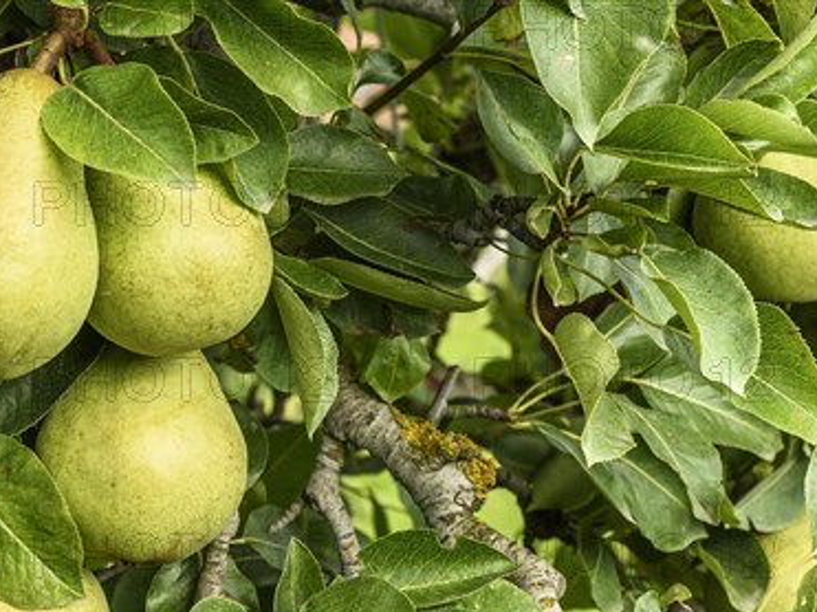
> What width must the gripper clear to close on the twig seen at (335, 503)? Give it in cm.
1.1 centimeters.
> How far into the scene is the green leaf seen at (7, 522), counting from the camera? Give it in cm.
87.9 centimeters.
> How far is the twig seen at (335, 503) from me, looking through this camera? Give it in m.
1.020 meters.
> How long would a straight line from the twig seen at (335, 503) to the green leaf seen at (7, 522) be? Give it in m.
0.182 meters.
